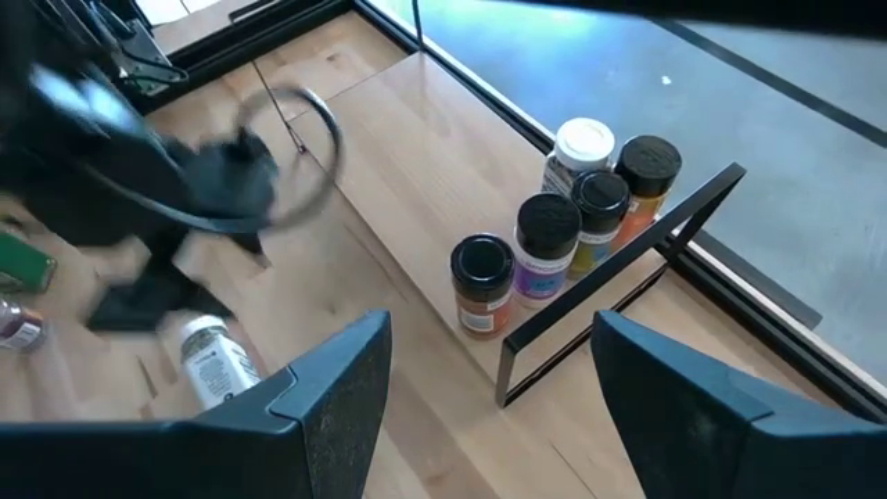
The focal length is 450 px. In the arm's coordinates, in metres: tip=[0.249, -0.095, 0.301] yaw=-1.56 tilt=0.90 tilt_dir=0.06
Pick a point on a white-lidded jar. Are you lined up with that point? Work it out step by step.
White-lidded jar: at (584, 140)
Going straight down, the gripper lands at: (490, 465)
Error right in the image ≈ 0.081 m
Error up in the image ≈ 0.214 m
Image right, in the arm's axes = (cos(yaw), sin(yaw)) = (cos(-1.56), sin(-1.56)) = (0.011, -1.000)
Image up, in the arm's axes = (-sin(yaw), cos(yaw)) = (1.000, 0.011)
Move = error right × image right + error up × image up = 0.081 × (0.011, -1.000) + 0.214 × (1.000, 0.011) = (0.215, -0.079) m
Target = tip + move = (0.249, -0.095) + (0.215, -0.079) = (0.464, -0.174) m
Length of the move = √(0.215² + (-0.079)²) = 0.229 m
Lined up (within 0.02 m)? 0.229 ≥ 0.02, so no
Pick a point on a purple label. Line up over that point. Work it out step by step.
Purple label: at (537, 286)
Going straight down, the gripper lands at: (490, 465)
Error right in the image ≈ 0.041 m
Error up in the image ≈ 0.121 m
Image right, in the arm's axes = (cos(yaw), sin(yaw)) = (cos(-1.56), sin(-1.56)) = (0.011, -1.000)
Image up, in the arm's axes = (-sin(yaw), cos(yaw)) = (1.000, 0.011)
Move = error right × image right + error up × image up = 0.041 × (0.011, -1.000) + 0.121 × (1.000, 0.011) = (0.121, -0.040) m
Target = tip + move = (0.249, -0.095) + (0.121, -0.040) = (0.370, -0.135) m
Length of the move = √(0.121² + (-0.040)²) = 0.127 m
Lined up to begin with (within 0.02 m)? 0.127 ≥ 0.02, so no
